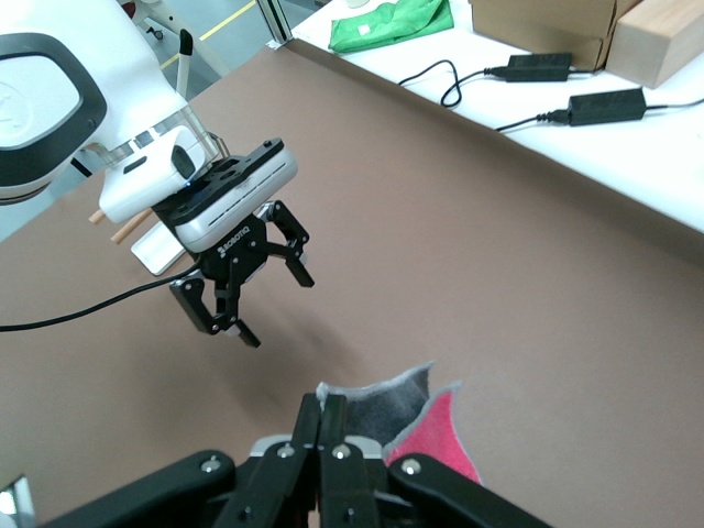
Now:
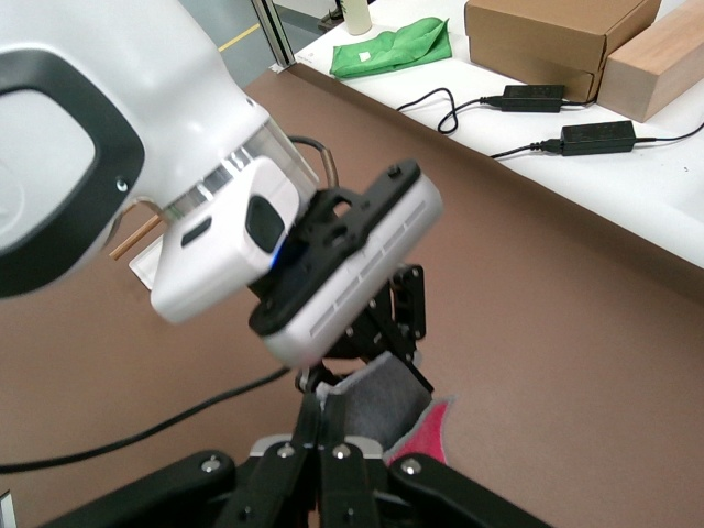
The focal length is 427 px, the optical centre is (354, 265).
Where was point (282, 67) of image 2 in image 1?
[279, 43]
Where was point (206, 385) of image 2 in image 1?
[212, 367]
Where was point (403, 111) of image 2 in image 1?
[404, 85]
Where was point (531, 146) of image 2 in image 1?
[538, 118]
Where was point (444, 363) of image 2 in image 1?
[453, 340]
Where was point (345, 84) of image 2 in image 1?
[345, 58]
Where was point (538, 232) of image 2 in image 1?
[546, 205]
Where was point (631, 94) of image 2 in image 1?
[642, 59]
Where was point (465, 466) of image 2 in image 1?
[476, 442]
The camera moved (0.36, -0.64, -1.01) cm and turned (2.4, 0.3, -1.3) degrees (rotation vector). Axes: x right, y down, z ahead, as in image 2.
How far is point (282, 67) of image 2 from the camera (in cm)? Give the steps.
In image 1: (279, 43)
Lens distortion: small
With the camera's turn undone = (279, 43) rotated by (-2.4, -0.3, 1.3) degrees = (283, 63)
Disparity in y = 63 - 67 = -4 px, too small to triangulate
Estimated depth ≈ 114.7 cm
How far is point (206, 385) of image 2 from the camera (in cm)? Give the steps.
In image 1: (212, 367)
Lens distortion: small
With the camera's turn undone = (212, 367) rotated by (-2.4, -0.3, 1.3) degrees = (205, 383)
Disparity in y = 383 - 385 = -2 px, too small to triangulate
Estimated depth ≈ 65.1 cm
